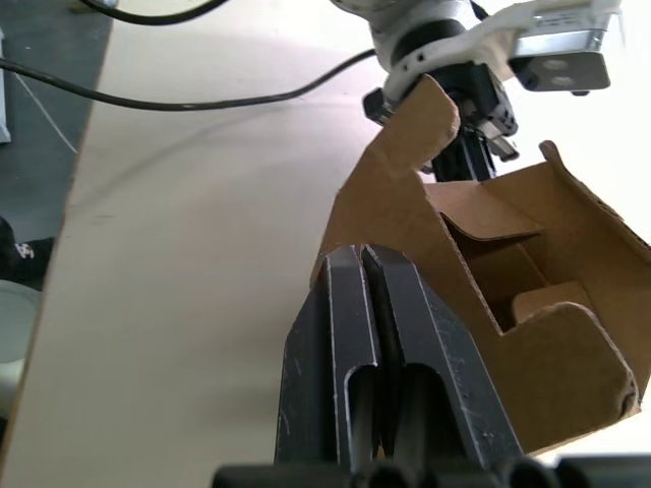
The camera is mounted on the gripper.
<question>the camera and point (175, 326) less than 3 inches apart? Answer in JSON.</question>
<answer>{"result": false}</answer>
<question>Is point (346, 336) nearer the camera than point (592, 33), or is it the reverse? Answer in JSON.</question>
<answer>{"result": "point (346, 336)"}</answer>
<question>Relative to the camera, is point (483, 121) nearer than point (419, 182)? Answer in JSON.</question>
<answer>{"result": false}</answer>
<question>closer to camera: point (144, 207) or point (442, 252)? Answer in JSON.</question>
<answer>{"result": "point (442, 252)"}</answer>
